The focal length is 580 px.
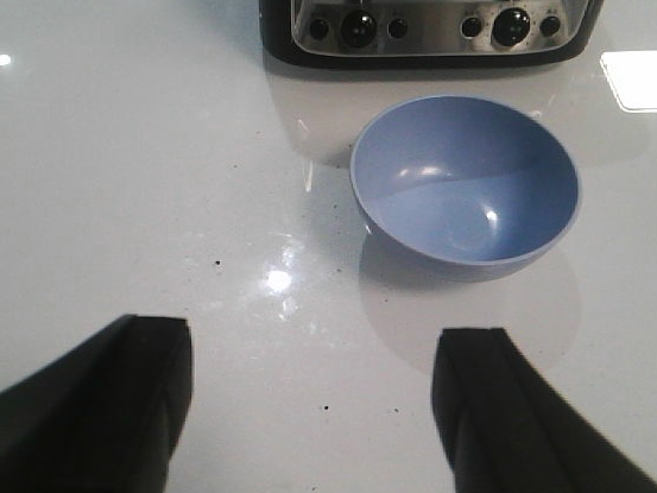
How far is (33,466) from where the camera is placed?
74mm

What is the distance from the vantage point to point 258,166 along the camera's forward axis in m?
0.423

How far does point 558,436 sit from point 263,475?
246 millimetres

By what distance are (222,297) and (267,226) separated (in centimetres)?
6.0

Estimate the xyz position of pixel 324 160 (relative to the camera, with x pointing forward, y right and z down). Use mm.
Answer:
(426, -3, -63)

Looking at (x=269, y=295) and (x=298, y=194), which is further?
(x=298, y=194)

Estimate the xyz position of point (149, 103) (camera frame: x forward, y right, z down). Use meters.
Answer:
(0.460, -0.143, -0.113)

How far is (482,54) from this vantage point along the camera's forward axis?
45.0 centimetres

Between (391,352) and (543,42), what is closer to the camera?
(391,352)

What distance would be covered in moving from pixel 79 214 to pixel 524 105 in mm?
343

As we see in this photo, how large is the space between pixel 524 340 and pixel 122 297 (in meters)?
0.243

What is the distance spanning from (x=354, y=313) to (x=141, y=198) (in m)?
0.171

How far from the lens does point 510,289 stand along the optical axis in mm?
366

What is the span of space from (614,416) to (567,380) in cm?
2.8

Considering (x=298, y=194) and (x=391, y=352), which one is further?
(x=298, y=194)

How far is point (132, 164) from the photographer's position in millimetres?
423

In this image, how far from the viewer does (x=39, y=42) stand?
50.4cm

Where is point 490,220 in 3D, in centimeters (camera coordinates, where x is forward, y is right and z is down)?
(39.3, 10.8, -1.8)

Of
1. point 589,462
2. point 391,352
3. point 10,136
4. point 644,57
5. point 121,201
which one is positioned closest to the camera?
point 589,462

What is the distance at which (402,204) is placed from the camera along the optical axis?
1.303 ft

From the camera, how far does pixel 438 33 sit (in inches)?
17.34

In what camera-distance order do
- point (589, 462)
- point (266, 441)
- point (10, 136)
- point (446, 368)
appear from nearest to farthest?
point (589, 462) < point (446, 368) < point (266, 441) < point (10, 136)

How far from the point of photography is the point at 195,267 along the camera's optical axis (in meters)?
0.373
